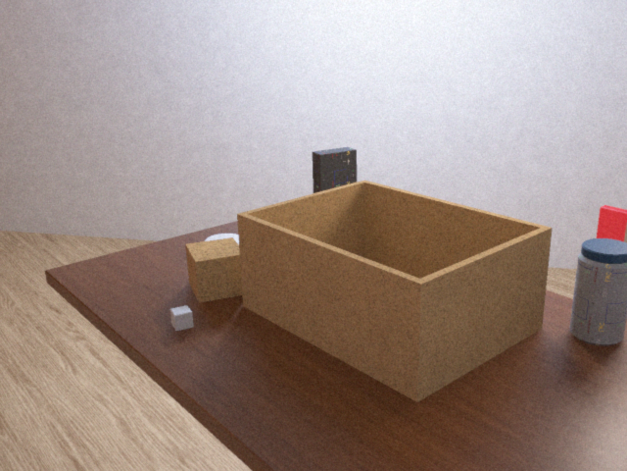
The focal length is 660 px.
Depth to the block located at (181,318), please. Answer in a sentence.
It's 107.2cm away.

In this picture, how far from the camera is the box located at (215,269)? Tell me briefly.
Looks like 116.5cm.

Along the viewing direction, how far away is the point at (264,296)? Tell me briefly.
109.9cm, roughly.

Now find how far the jar located at (601,292) is from the box located at (215,269). Tell me briefly.
62.8cm

How far away does the jar located at (601,292) sit from the point where this was shot? Tell me briefly.
96.4cm, roughly.

